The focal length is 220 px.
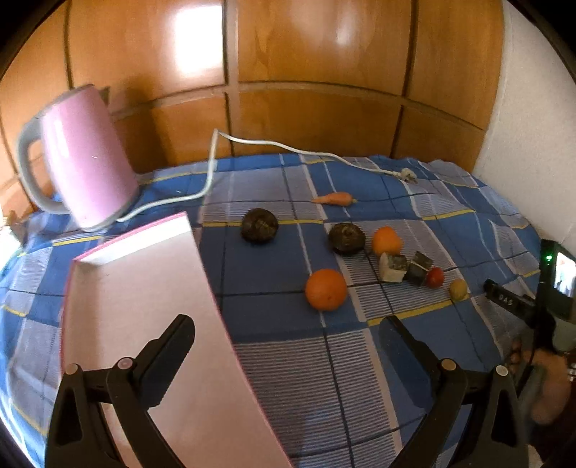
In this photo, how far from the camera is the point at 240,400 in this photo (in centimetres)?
14.1

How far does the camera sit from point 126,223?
282 mm

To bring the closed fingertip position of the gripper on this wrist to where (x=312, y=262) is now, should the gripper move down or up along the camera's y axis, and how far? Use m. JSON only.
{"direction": "up", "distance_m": 0.021}

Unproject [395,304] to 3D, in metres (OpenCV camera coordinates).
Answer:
(0.117, 0.057, 0.212)

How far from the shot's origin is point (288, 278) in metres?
0.232

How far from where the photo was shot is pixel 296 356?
17.4cm

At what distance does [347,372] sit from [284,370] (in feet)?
0.177

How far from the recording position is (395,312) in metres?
0.204

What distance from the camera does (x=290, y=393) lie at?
15.0 cm

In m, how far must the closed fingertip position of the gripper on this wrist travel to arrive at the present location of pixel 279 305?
0.081

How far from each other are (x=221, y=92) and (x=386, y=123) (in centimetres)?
36.7

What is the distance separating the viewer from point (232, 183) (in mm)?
354

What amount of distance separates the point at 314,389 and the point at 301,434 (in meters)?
0.041

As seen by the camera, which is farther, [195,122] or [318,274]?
[195,122]

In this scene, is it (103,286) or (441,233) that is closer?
(103,286)

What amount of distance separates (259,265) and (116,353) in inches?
7.24

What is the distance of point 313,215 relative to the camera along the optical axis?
12.04 inches

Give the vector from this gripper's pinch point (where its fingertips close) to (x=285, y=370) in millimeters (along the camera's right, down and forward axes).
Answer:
(0, 65, 34)

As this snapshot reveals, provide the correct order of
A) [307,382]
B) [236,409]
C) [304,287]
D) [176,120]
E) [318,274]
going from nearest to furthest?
[236,409], [307,382], [318,274], [304,287], [176,120]

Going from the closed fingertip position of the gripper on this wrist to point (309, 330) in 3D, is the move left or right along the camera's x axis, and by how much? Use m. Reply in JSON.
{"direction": "right", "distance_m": 0.022}

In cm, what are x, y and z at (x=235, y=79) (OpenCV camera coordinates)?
(-9.6, -32.8, 32.1)

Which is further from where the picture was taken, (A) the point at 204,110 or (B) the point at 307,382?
(A) the point at 204,110

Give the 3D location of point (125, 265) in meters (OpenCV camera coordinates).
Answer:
(-0.203, 0.019, 0.225)

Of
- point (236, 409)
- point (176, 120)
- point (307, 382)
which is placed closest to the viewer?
point (236, 409)

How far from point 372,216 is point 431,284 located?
0.451 ft

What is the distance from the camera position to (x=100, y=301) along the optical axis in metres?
0.188

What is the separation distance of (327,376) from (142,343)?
17.2 cm
